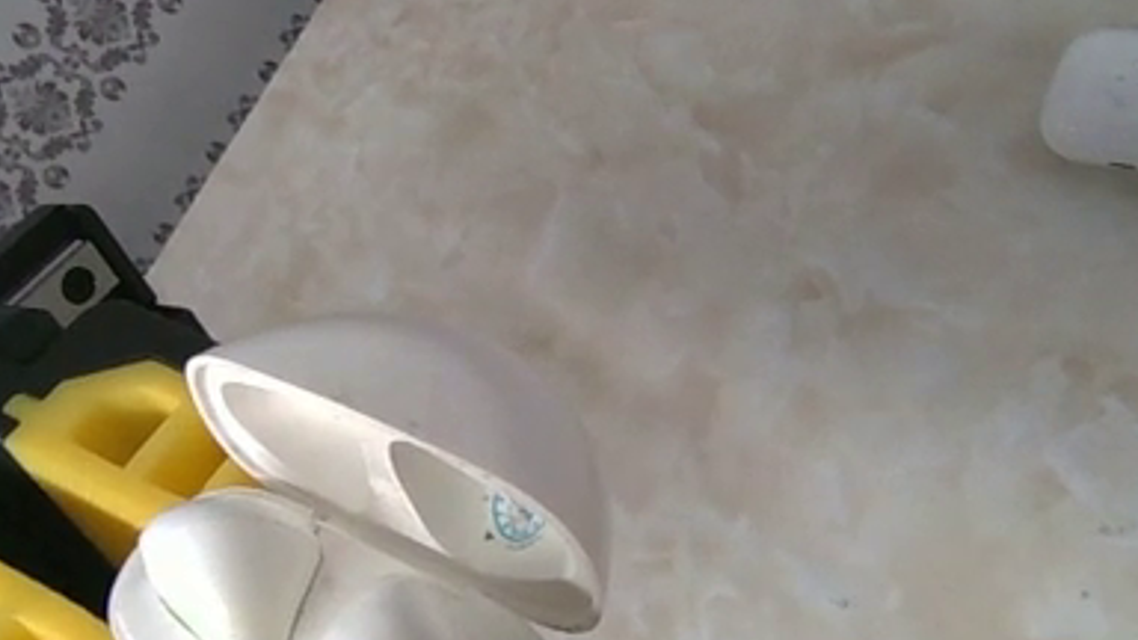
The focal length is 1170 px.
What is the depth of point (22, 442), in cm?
14.1
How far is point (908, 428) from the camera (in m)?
0.376
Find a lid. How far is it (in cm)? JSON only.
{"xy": [398, 425], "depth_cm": 9.8}
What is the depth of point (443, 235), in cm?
53.0
